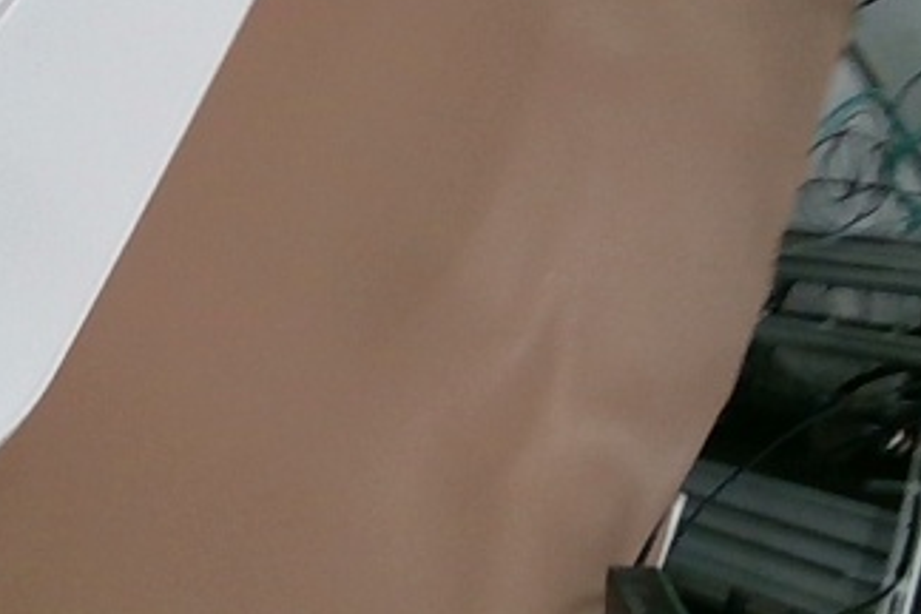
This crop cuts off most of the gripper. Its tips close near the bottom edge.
How far in front of the end effector tip, along its axis, is the box at (x=95, y=197), in centimeters?

18.3 cm

Which direction, left or right, aligns the end effector with the box at (x=95, y=197)?

left

Determine, in the wrist camera frame, whether the TCP must shift up or down to point straight at the box at (x=95, y=197).

up

